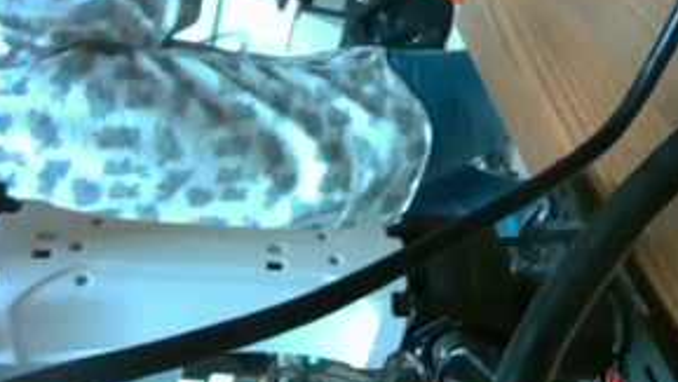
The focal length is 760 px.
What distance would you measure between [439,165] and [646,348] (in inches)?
27.67

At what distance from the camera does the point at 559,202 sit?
554 mm

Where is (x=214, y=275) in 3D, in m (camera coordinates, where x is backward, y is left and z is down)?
(-0.388, 0.057, 0.040)

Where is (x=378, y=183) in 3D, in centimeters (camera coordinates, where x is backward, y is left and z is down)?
(-104.1, -5.8, -1.0)

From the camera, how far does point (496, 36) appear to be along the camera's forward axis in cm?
79.1

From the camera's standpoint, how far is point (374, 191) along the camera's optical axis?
1041 millimetres

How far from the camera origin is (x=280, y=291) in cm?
39.0

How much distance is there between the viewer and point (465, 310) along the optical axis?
1.287 ft

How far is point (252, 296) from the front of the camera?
0.389 metres

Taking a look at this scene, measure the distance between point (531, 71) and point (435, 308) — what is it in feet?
1.201

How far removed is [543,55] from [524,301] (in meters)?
0.320

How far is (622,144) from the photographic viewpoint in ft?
1.688

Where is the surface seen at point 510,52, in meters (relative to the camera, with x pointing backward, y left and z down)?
(-0.741, -0.172, -0.138)

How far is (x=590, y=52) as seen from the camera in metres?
0.579

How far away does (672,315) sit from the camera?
436 millimetres

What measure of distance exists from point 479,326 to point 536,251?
161mm

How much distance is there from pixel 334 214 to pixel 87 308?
0.655m
